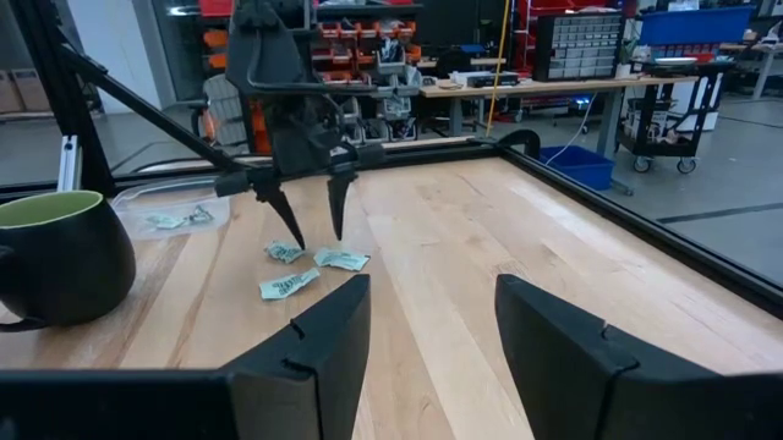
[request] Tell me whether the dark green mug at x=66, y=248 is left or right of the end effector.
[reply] left
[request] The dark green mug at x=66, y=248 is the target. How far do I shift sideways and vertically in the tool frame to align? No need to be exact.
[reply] left 28 cm and down 8 cm
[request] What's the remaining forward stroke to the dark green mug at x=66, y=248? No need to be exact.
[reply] 20 cm
